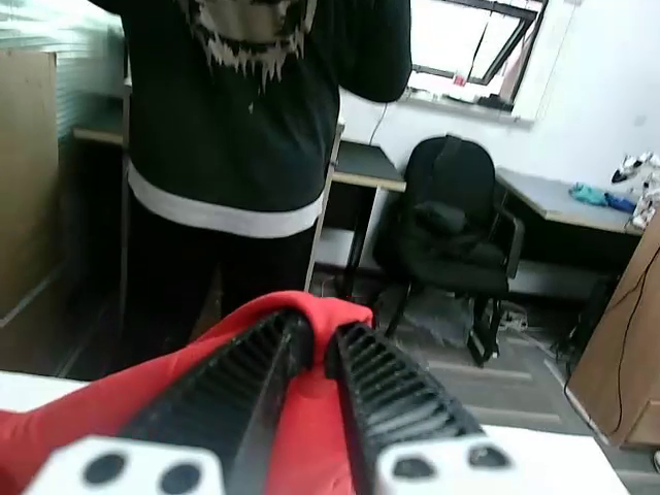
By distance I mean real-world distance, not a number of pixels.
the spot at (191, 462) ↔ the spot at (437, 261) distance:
1.81 m
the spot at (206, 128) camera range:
0.70 m
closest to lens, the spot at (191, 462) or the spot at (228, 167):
The spot at (191, 462)
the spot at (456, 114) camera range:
2.09 m
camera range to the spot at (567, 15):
1.93 m
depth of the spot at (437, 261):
1.83 m
